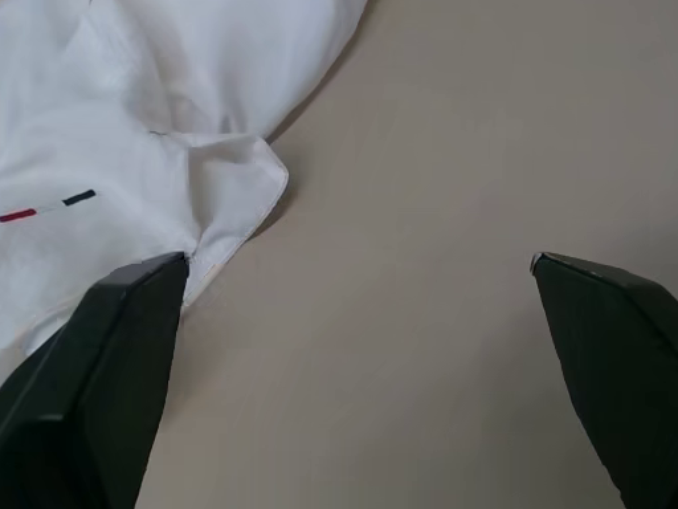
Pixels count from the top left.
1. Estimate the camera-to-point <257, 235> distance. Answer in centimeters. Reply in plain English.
Looks like 19.9cm.
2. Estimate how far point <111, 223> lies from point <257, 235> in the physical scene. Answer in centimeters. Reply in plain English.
Approximately 5.8cm.
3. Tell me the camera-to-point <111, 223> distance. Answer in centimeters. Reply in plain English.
20.0cm from the camera.
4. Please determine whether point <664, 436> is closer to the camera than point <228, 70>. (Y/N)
Y
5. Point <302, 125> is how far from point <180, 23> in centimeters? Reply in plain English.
roughly 8.5cm
